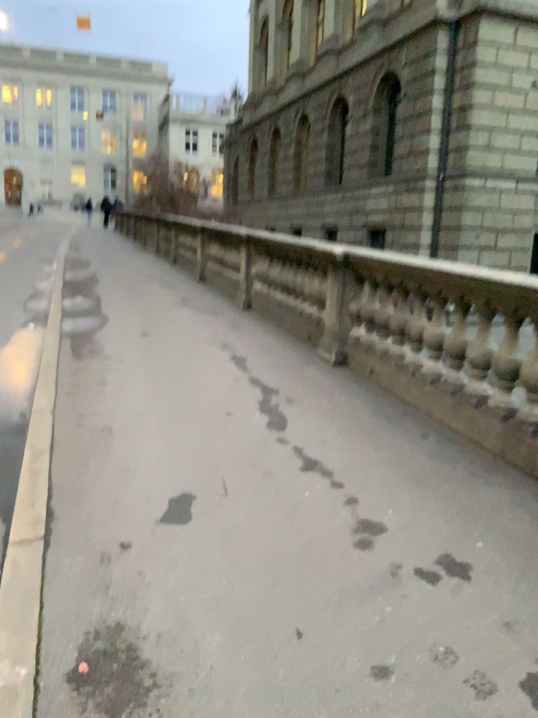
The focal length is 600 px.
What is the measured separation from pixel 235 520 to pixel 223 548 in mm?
253

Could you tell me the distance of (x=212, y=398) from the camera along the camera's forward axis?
173 inches

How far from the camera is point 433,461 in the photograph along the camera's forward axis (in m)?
3.58

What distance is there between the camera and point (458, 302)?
410 cm

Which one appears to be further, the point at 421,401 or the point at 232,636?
the point at 421,401

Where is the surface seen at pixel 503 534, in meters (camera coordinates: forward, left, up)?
(2.82, -1.09, -0.82)

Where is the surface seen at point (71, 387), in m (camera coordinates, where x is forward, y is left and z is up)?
(4.51, 1.48, -0.21)

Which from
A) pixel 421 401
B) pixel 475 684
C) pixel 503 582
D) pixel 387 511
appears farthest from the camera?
pixel 421 401

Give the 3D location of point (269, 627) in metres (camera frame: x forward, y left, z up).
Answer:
(2.21, 0.00, -0.98)

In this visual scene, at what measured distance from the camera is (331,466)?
3.50 meters

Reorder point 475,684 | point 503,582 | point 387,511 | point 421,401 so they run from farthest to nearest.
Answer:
point 421,401, point 387,511, point 503,582, point 475,684

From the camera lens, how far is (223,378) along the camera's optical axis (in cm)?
476

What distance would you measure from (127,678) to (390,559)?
1215 millimetres

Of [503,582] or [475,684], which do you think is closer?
[475,684]

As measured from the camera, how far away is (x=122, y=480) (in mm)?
3283

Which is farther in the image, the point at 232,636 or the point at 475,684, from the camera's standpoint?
the point at 232,636

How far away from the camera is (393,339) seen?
4.80 meters

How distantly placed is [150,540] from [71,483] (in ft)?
2.46

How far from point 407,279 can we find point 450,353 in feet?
2.81

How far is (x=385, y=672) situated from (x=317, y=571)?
62cm

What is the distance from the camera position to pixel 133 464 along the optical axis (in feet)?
11.4

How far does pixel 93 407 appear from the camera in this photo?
165 inches

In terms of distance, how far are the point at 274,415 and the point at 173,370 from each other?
111 cm
